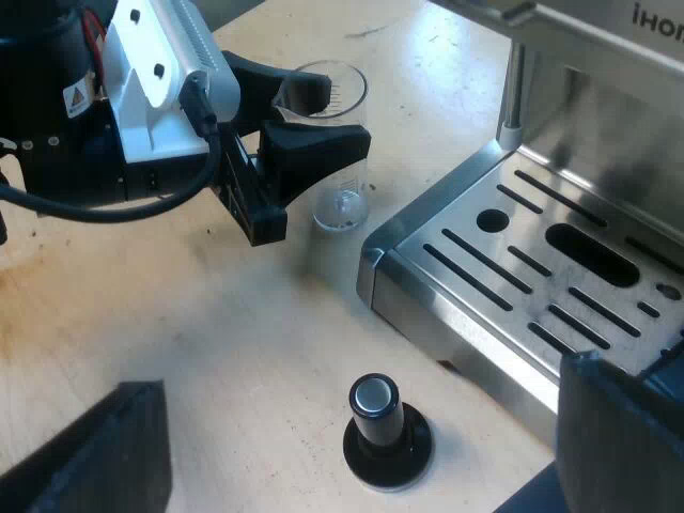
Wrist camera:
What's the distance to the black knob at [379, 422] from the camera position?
~31.8 centimeters.
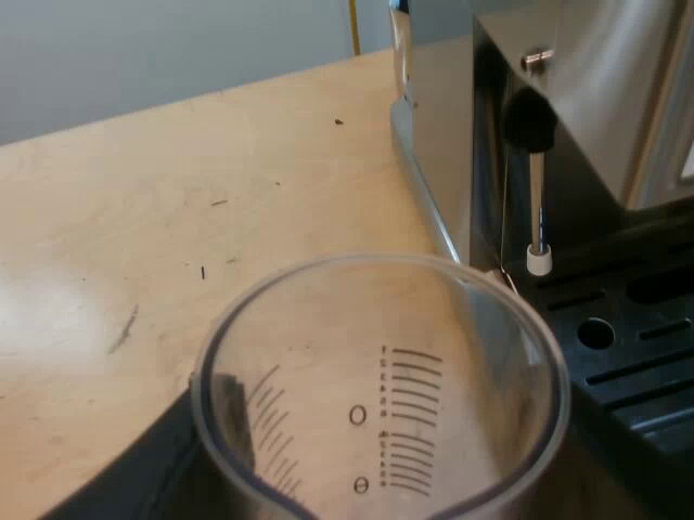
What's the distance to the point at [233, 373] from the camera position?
~10.9 centimeters.
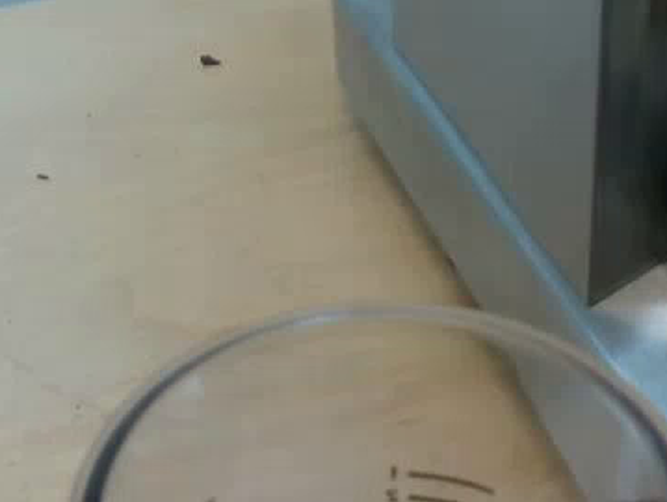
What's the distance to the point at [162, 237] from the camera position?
~32.7 centimeters.
